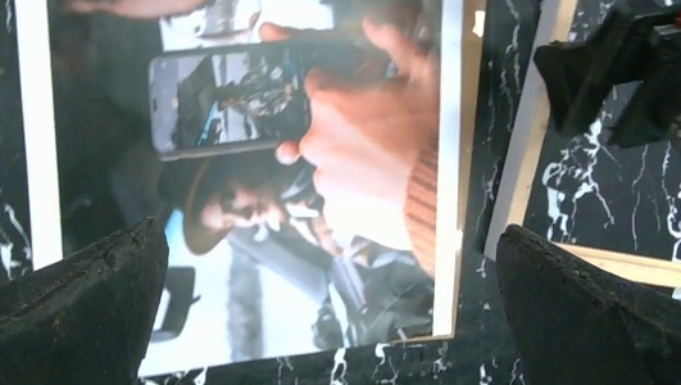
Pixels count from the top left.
The real-world distance between the spot at (4, 141) and the spot at (232, 193) is approximately 6 in.
From the viewpoint of this photo, the spot at (190, 235) is 15 in away.
Between the spot at (588, 290) and the spot at (210, 277), the one lying at greater depth is the spot at (210, 277).
The scene depth at the spot at (232, 193) is 15 in.
Between the spot at (517, 263) and the spot at (4, 141), the one lying at greater depth is the spot at (4, 141).
The distance from the spot at (517, 263) to the spot at (210, 277) is 12 in.
